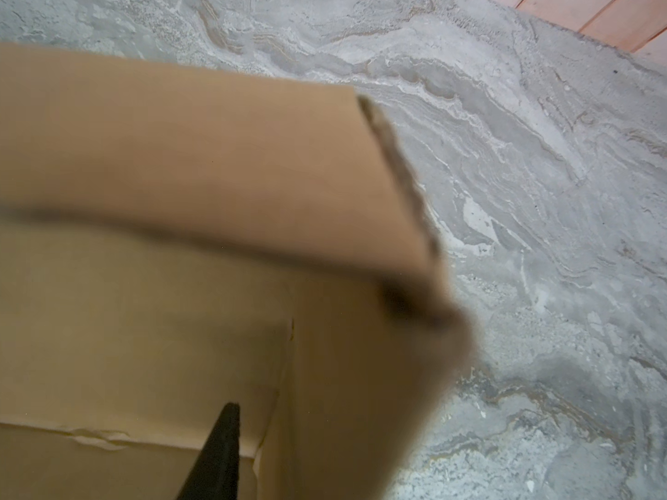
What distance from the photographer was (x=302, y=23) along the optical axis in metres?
0.243

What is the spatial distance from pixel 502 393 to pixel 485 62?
25.5 centimetres

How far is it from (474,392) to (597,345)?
0.358 feet

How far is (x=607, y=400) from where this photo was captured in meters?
0.258

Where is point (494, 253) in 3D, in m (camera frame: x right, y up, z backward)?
(0.114, -0.002, -0.254)

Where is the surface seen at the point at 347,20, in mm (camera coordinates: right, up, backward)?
(9, 179, -260)

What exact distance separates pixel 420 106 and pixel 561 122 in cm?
13.7

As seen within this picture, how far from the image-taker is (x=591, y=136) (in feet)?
1.057

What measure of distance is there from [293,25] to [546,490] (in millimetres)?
347

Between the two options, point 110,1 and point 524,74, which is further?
point 524,74

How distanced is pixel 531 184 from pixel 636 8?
0.676 feet

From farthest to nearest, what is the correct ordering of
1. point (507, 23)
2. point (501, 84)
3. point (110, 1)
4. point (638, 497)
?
point (507, 23) > point (501, 84) > point (638, 497) > point (110, 1)

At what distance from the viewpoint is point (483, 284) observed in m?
0.245

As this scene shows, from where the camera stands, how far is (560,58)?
0.335m

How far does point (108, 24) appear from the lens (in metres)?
0.186

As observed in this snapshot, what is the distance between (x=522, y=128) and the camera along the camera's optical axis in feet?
0.973

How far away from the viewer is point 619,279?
0.290 m

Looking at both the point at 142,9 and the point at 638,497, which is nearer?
the point at 142,9

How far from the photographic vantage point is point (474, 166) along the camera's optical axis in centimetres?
26.8

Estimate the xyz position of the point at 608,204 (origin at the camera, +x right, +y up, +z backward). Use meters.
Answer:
(0.222, 0.036, -0.307)

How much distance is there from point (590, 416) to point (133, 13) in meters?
0.413

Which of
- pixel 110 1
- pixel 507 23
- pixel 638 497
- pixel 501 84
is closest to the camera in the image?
pixel 110 1

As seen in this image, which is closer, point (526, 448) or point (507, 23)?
point (526, 448)
